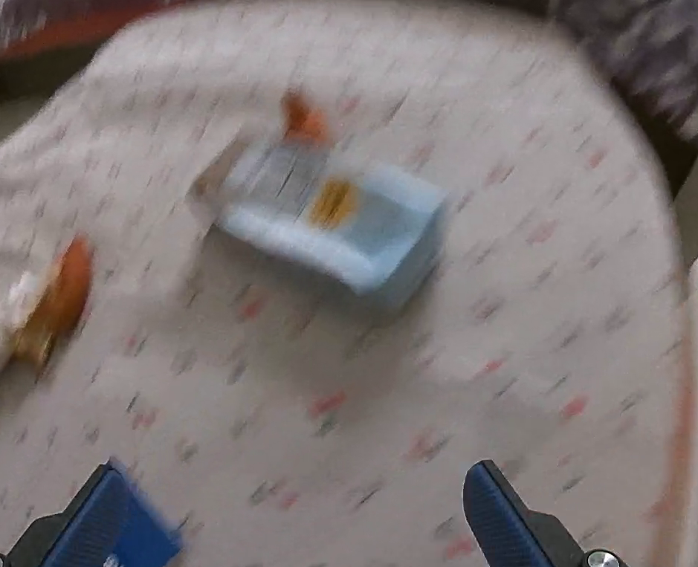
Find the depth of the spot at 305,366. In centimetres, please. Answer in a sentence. Along the camera's viewing axis, the spot at 305,366 is 20.0 centimetres out.
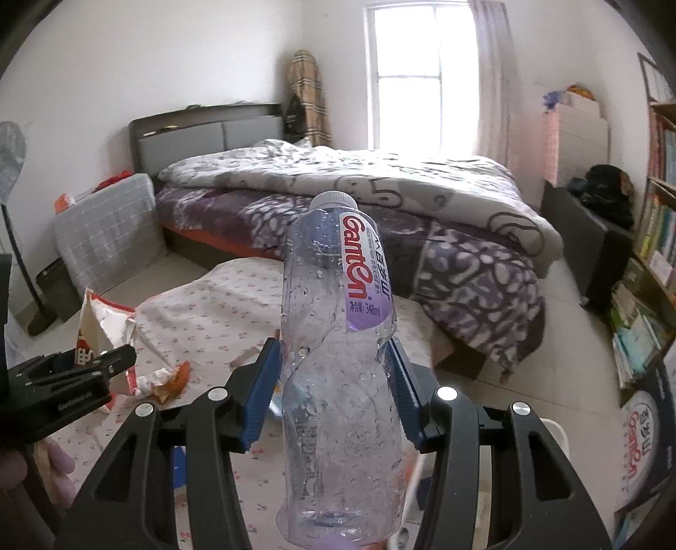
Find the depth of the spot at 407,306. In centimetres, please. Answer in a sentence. Along the camera's viewing axis, the spot at 407,306 is 47.6 centimetres out.
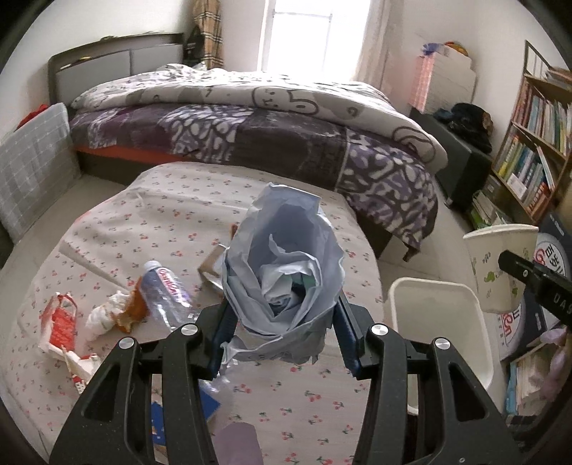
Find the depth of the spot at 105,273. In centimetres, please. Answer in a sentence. Along the camera's viewing axis, the spot at 105,273 is 25.5 centimetres out.
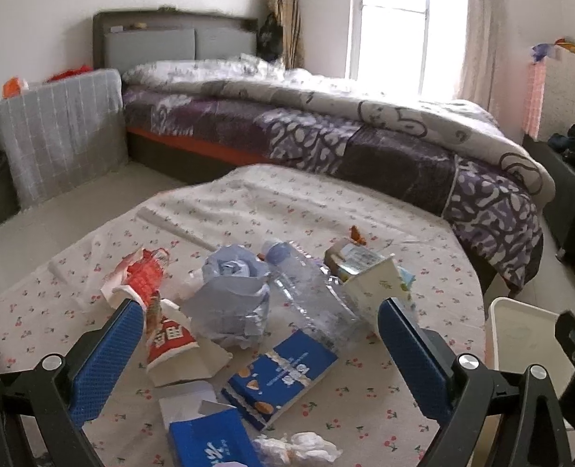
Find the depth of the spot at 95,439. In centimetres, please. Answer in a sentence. Along the camera's viewing axis, the spot at 95,439 is 14.8 centimetres out.
